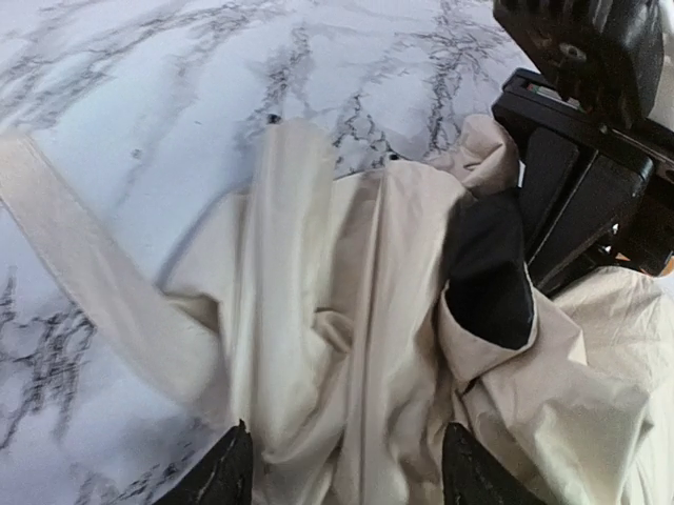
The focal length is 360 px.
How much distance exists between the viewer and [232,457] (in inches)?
2.99

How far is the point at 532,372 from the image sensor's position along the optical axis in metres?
0.086

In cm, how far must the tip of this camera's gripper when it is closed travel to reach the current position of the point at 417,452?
2.3

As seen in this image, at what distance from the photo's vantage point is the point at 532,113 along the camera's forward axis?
118 mm

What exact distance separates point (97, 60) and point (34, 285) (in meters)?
0.143

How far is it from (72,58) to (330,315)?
0.223m

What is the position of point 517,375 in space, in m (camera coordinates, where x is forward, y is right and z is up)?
(0.089, 0.049, -0.033)

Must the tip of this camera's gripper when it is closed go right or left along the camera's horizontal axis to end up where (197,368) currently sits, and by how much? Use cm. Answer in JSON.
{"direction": "left", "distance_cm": 5.3}

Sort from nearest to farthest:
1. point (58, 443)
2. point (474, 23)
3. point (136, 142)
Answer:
point (58, 443), point (136, 142), point (474, 23)

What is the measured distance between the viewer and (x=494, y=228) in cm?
11.4

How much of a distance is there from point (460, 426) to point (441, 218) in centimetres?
7.3

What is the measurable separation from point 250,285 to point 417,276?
53 millimetres

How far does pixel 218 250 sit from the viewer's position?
4.84 inches

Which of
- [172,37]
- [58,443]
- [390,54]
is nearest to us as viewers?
[58,443]

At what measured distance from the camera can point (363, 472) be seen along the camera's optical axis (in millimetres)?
93

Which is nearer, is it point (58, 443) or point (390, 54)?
point (58, 443)

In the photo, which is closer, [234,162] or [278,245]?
[278,245]

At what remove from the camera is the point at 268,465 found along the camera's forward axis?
9.6 centimetres

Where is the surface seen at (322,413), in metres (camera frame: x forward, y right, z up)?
(0.104, -0.006, -0.048)

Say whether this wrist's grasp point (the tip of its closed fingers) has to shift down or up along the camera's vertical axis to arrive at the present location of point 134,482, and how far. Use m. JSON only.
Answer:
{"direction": "down", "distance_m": 0.024}

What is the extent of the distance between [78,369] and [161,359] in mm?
34

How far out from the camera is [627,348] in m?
0.101

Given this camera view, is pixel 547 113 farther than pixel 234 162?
No

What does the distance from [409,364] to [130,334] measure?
9.8 cm

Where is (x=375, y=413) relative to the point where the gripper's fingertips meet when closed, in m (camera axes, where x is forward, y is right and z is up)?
(0.004, 0.008, 0.008)

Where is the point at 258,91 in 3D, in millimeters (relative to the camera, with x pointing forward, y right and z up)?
(173, -46, 91)

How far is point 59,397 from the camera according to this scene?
95 millimetres
